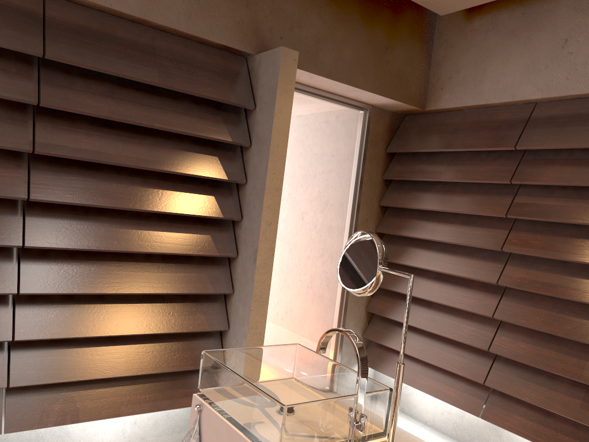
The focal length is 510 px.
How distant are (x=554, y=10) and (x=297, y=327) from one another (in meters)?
2.37

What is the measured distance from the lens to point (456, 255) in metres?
3.13

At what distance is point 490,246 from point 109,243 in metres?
2.03

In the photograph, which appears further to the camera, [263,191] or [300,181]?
[300,181]

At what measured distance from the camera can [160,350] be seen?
246cm

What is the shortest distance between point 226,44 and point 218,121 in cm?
39

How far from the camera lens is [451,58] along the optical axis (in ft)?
10.9

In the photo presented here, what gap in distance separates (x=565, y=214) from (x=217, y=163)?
5.83 ft

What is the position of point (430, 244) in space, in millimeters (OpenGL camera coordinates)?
(888, -152, -3331)

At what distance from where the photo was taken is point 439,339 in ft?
10.5

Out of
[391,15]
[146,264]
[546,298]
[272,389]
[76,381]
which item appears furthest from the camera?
[391,15]

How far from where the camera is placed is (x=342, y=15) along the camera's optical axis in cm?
296

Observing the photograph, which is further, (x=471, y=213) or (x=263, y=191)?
(x=471, y=213)

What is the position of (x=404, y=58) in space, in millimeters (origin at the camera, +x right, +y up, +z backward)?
(706, 1044, -3288)

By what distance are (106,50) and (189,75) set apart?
39 centimetres

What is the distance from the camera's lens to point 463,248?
10.3 ft

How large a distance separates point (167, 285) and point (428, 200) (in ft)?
5.81

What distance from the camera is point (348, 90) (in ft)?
10.4

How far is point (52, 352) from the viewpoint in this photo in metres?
2.18

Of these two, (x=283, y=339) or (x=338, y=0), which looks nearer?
(x=338, y=0)

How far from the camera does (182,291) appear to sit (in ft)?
8.02

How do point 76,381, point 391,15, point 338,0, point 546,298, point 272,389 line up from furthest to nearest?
1. point 391,15
2. point 338,0
3. point 546,298
4. point 76,381
5. point 272,389

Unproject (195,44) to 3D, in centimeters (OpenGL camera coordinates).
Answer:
(-49, 87, -253)
